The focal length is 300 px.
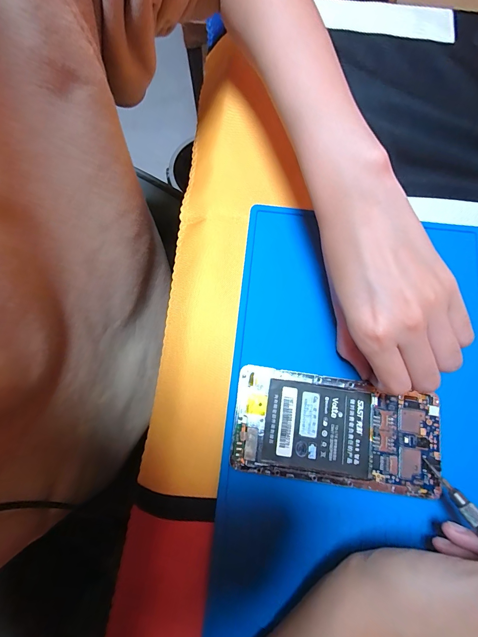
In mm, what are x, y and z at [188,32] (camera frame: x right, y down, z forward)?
(-133, -757, 797)

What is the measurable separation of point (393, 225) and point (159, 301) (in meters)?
0.279

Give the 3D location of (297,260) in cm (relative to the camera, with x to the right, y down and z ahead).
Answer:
(4.8, -4.7, 24.7)

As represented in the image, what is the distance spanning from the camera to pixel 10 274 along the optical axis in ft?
0.722

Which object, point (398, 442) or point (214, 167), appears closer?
point (398, 442)

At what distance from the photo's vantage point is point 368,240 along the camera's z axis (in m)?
0.171

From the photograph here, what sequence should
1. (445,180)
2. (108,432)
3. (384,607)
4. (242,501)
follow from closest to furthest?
(384,607) → (242,501) → (445,180) → (108,432)

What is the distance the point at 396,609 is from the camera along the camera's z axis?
14.2 cm

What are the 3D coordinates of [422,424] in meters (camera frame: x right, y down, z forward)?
(0.126, 0.073, 0.208)

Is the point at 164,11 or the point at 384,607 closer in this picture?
the point at 384,607

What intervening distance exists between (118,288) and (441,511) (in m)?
0.329

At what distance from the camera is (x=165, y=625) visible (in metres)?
0.190

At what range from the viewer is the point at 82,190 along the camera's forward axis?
244 mm

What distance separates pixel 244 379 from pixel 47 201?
20.7cm

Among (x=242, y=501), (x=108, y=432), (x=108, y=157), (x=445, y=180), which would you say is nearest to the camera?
(x=242, y=501)

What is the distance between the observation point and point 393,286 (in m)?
0.165

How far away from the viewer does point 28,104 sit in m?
0.195

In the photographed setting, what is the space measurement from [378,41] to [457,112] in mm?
118

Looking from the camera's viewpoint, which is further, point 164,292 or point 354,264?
point 164,292

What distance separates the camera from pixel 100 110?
0.680 feet

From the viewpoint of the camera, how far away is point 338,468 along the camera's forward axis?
204 millimetres

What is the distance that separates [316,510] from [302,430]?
52mm

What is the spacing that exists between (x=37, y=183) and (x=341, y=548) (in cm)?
33.4
